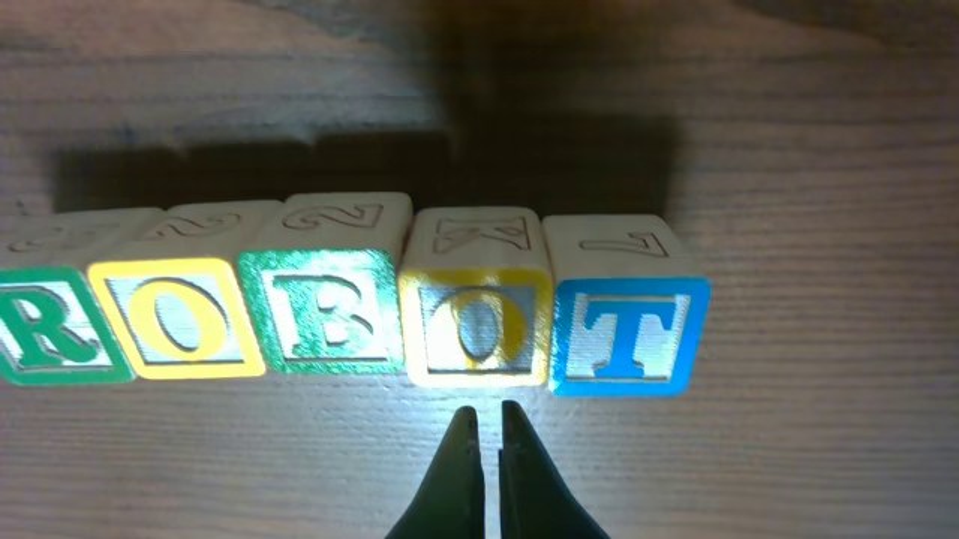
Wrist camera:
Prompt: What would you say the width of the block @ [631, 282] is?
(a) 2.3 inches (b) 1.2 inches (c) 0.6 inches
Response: (b) 1.2 inches

